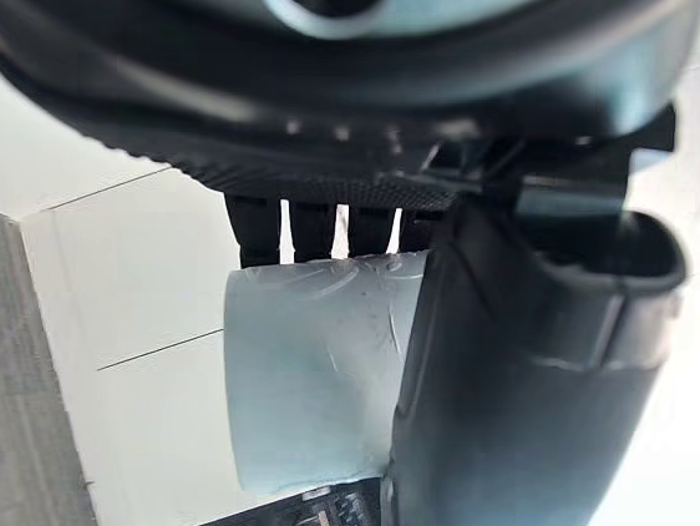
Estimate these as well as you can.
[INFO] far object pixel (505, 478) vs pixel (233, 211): pixel (233, 211)
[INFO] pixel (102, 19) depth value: 4.7 centimeters
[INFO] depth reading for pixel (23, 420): 87.1 centimeters
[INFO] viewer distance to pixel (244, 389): 10.6 centimeters
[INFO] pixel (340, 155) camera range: 5.9 centimeters
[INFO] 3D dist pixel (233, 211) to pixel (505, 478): 10.8 centimeters
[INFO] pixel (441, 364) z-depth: 6.6 centimeters
